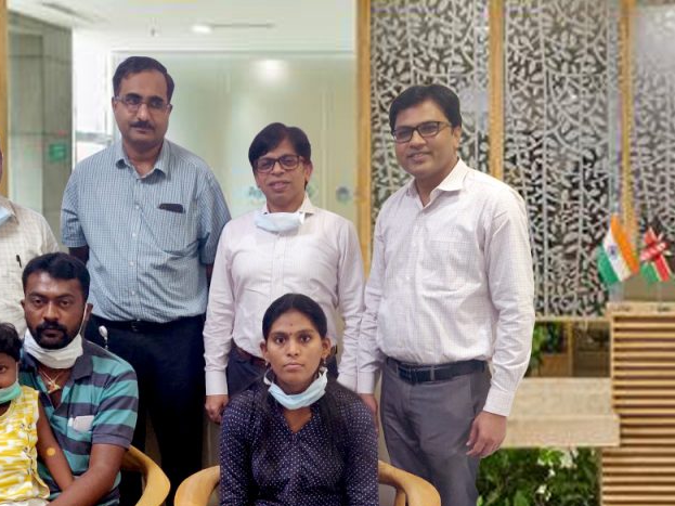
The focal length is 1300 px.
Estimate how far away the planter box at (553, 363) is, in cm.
807.0
